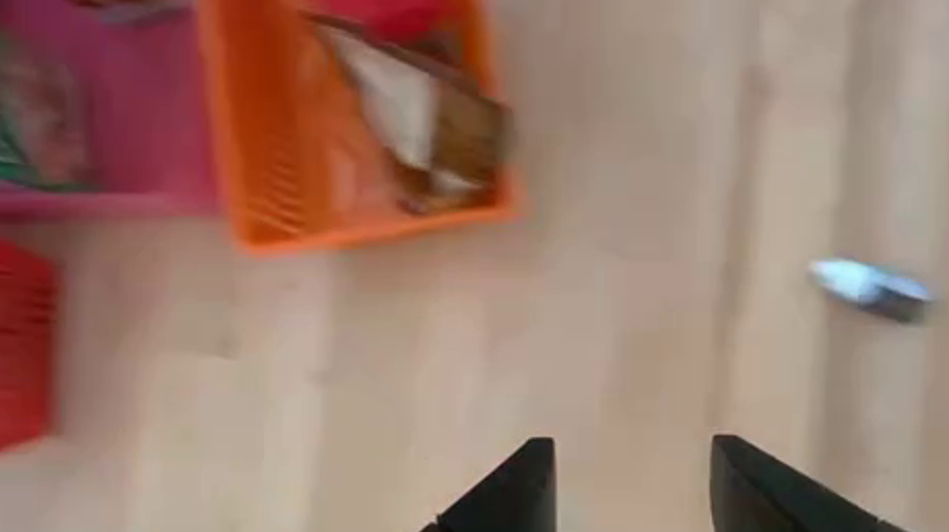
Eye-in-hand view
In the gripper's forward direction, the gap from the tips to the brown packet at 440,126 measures 15cm.
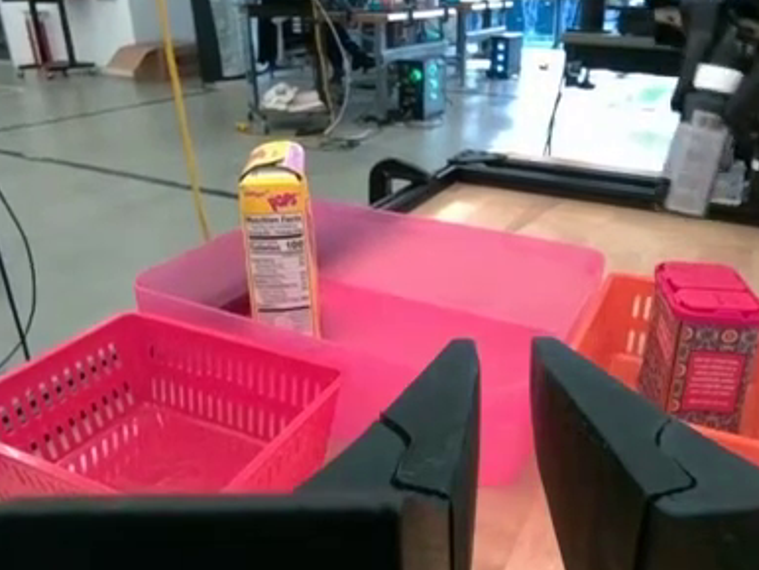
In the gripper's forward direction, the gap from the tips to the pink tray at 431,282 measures 38cm.
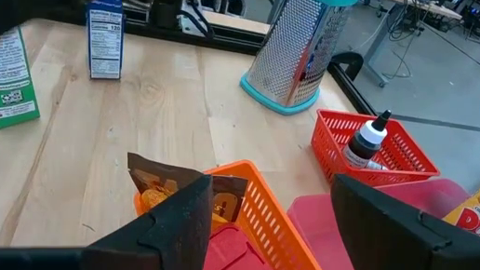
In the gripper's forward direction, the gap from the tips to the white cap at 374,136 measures 23cm.
